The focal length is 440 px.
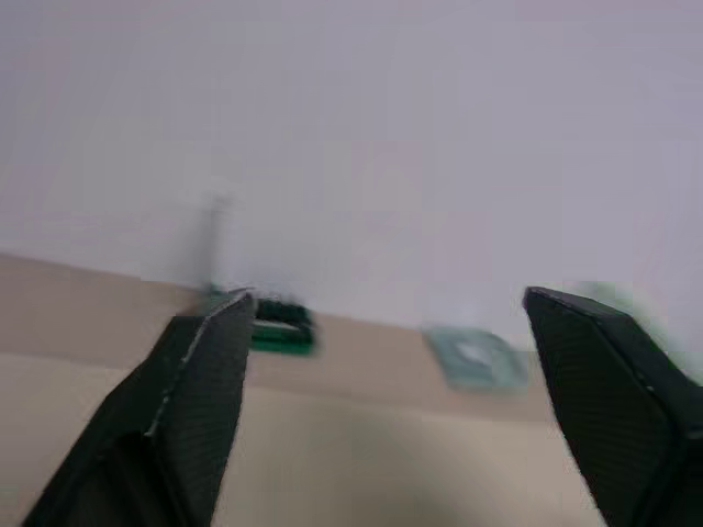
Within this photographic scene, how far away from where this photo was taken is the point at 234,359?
0.087 meters

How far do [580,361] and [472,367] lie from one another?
1.929ft

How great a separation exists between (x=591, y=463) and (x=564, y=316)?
26 mm

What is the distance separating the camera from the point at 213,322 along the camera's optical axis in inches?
3.01

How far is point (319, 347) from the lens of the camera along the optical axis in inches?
22.89

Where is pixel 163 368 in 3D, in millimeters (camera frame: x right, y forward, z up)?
(-28, 64, -15)

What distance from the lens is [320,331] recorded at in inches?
24.41

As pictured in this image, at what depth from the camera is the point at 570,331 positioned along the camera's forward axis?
0.081 meters

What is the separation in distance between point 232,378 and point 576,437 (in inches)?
2.57

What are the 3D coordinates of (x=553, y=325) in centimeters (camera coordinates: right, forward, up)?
(4.1, 8.8, -1.2)

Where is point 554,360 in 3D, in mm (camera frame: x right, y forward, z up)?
(41, 87, -19)

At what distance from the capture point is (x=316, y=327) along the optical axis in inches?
24.63

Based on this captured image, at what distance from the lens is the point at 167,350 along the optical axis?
0.067 m

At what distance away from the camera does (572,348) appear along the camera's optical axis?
0.080 meters

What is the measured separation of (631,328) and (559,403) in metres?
0.022

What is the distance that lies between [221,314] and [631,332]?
72 millimetres

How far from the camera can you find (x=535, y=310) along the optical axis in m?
0.096

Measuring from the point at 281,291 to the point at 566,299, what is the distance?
0.611 metres
